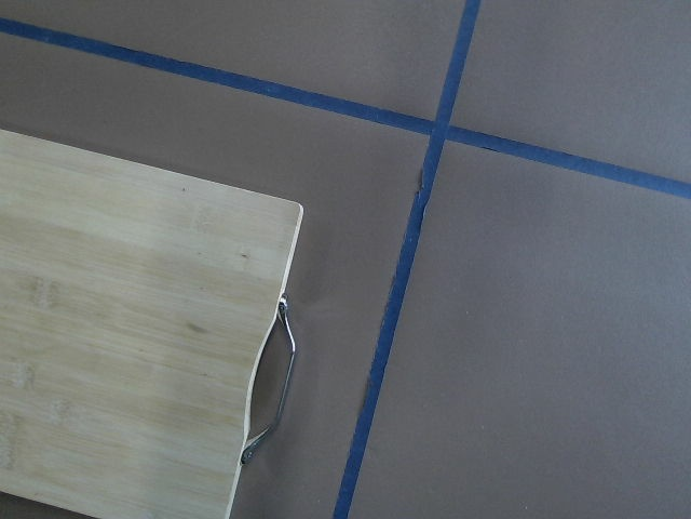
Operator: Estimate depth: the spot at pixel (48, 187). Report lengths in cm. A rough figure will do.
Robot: 35 cm, roughly.
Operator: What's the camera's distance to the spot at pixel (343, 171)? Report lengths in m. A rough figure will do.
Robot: Roughly 0.36 m from the viewpoint.
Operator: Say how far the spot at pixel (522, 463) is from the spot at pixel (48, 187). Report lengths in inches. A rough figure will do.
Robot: 15 in or so.
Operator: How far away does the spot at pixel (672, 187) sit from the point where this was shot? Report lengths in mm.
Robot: 350 mm.
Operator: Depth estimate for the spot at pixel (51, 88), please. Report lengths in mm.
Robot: 362 mm.
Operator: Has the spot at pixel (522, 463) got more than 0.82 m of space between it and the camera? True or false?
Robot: false
